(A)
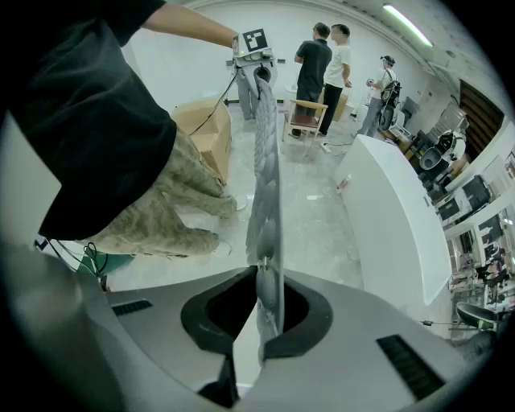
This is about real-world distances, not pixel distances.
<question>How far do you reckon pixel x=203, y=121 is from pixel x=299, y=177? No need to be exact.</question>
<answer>About 124 centimetres</answer>
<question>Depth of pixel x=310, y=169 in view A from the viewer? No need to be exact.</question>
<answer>About 143 centimetres</answer>
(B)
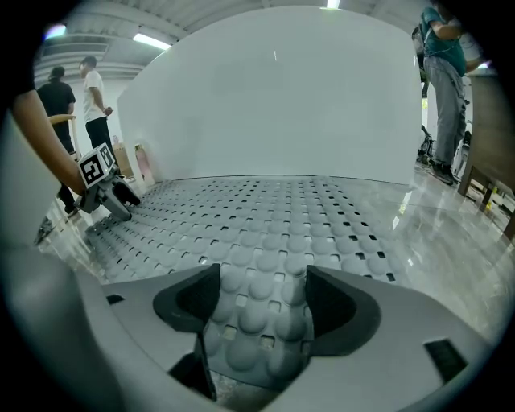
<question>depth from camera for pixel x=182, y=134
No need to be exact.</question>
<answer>About 37 centimetres</answer>
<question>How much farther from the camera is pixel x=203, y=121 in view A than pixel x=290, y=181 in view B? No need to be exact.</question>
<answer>72 centimetres</answer>
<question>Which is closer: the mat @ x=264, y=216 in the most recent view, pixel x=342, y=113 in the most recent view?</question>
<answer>The mat @ x=264, y=216 in the most recent view</answer>
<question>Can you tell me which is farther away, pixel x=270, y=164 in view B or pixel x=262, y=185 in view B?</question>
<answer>Pixel x=270, y=164 in view B</answer>
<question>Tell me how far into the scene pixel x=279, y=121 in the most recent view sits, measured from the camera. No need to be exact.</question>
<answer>About 30 centimetres</answer>
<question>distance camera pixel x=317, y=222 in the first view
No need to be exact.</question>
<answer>About 109 centimetres</answer>
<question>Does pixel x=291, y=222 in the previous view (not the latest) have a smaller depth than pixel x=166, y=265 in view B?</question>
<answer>Nope</answer>
